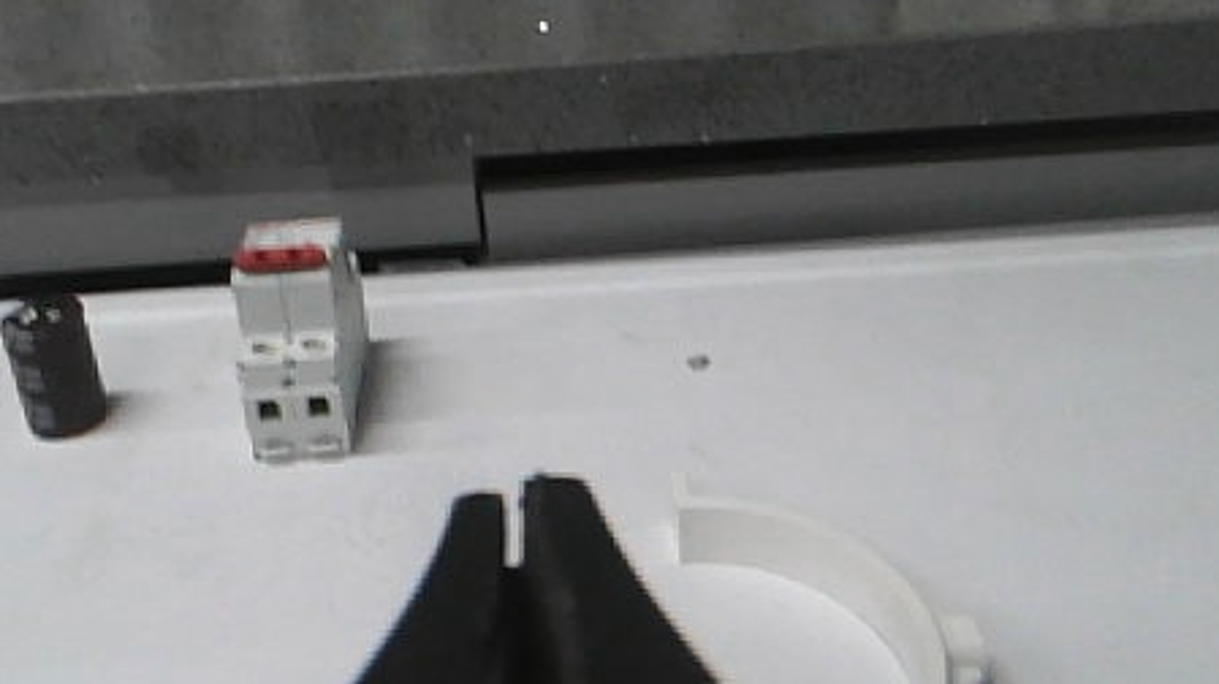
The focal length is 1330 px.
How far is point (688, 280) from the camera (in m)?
0.573
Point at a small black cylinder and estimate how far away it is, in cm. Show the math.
Pixel: (44, 335)
Opposite edges: (35, 300), (74, 433)
Size in pixels = sqrt((74 - 35)**2 + (433 - 300)**2) = 139 px
Real size ~ 5.2 cm
Depth = focal length * real size / size in pixels = 1330 * 5.2 / 139 = 49.8 cm
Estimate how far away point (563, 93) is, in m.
0.544
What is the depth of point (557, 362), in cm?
52.5
